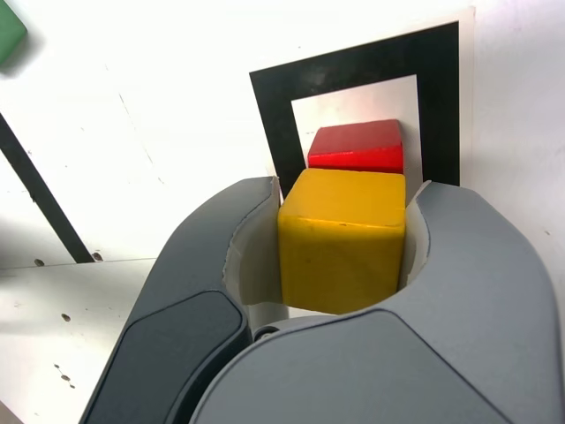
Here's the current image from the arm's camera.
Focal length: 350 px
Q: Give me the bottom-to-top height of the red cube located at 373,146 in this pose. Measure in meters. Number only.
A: 0.045
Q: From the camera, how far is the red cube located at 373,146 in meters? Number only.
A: 0.143
